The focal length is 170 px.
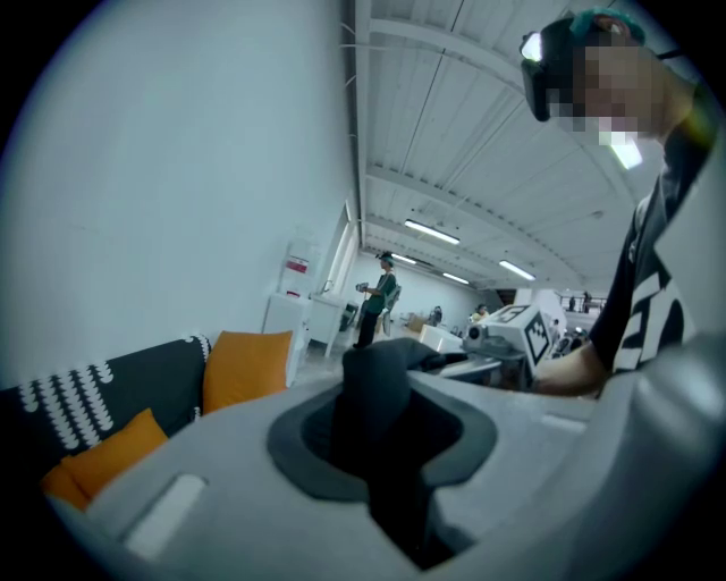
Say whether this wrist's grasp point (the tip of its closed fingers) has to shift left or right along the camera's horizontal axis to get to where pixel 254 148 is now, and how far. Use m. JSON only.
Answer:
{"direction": "left", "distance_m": 0.589}

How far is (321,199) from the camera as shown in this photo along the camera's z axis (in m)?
1.745

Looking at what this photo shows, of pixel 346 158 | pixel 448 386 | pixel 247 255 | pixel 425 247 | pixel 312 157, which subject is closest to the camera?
pixel 448 386

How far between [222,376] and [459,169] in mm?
3126

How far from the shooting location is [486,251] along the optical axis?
4.002 m

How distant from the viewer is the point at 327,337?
249.2cm

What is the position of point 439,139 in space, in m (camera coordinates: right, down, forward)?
(0.828, -1.831, 1.591)

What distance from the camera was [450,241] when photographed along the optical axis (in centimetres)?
356.4

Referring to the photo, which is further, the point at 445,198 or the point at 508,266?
the point at 508,266

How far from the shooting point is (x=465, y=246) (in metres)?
4.242

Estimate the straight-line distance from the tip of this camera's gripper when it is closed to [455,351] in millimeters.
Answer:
160

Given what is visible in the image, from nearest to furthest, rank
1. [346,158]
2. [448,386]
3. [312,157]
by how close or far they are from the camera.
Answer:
[448,386]
[312,157]
[346,158]

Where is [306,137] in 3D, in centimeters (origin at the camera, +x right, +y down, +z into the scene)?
(-48.0, -114.0, 98.7)

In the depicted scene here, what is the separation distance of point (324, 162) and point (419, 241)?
345.8 centimetres

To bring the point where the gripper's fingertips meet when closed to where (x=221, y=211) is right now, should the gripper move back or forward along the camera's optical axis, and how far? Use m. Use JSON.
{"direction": "forward", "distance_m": 0.485}

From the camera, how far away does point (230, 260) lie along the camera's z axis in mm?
758

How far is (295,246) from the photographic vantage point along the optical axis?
135.3cm

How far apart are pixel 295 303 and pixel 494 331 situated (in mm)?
1360

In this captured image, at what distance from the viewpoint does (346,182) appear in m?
2.430

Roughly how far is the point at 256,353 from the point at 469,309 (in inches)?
224.38

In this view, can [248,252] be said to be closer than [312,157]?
Yes

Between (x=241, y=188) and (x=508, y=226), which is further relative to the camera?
(x=508, y=226)

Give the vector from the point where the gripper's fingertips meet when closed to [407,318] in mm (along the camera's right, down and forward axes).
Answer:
(1076, 782, 4838)

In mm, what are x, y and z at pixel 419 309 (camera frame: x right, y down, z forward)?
(1440, 577, 5005)

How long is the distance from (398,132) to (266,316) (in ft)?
8.325

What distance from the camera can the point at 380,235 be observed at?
4676 mm

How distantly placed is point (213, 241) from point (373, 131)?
2301 mm
